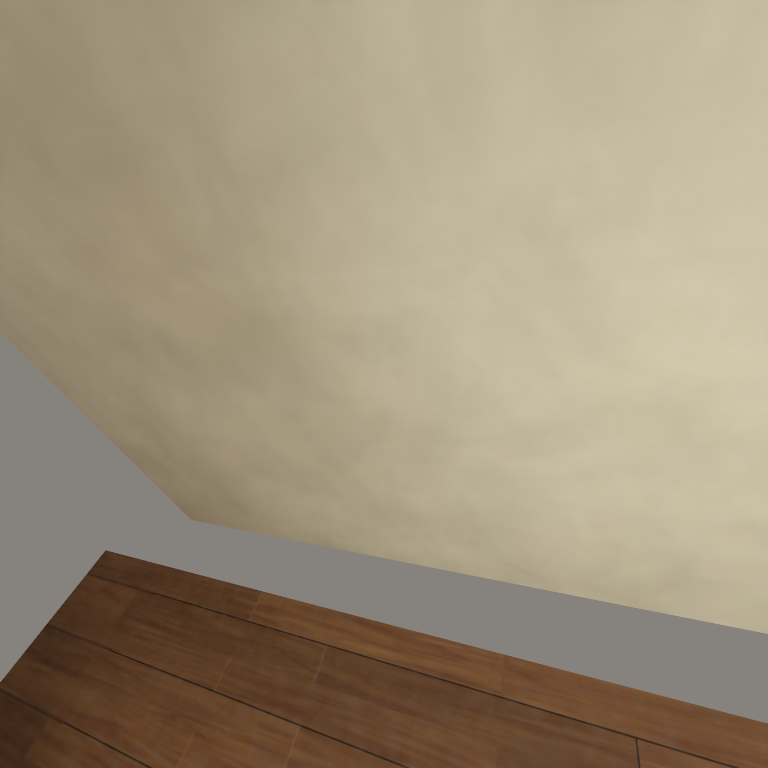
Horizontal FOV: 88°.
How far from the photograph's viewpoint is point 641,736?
1.13m

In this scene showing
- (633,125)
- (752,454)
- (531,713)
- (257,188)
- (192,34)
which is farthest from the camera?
(531,713)

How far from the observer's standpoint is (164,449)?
1.60 meters

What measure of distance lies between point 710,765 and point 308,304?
1591mm

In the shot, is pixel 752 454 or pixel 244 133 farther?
pixel 752 454

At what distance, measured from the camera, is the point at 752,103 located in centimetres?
46.7

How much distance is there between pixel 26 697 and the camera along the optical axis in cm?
161.4

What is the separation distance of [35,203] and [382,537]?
56.71 inches

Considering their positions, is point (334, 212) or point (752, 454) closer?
point (334, 212)

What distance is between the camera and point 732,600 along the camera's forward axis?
1168 millimetres

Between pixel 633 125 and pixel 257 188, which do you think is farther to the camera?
pixel 257 188

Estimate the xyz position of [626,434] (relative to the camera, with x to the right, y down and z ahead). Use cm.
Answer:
(52.3, 10.9, 86.0)

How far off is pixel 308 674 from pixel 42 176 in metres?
1.67

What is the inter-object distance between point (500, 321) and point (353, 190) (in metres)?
0.35

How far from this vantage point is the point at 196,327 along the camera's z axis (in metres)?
1.03

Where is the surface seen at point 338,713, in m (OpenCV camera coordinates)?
(-0.152, 1.104, 1.336)

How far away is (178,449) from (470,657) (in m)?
1.31

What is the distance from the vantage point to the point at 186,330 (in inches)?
41.36

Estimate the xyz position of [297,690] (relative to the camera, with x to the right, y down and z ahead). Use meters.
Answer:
(-0.306, 1.086, 1.413)

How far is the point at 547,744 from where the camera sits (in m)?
1.17

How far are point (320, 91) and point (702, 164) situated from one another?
0.53 metres

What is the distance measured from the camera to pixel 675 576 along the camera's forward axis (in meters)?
1.17

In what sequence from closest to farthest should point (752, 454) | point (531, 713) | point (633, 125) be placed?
point (633, 125), point (752, 454), point (531, 713)
